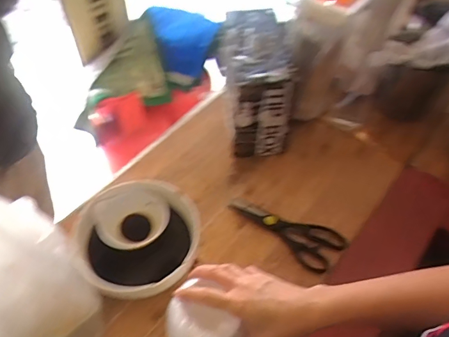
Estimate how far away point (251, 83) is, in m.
0.73
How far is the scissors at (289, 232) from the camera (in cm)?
67.4
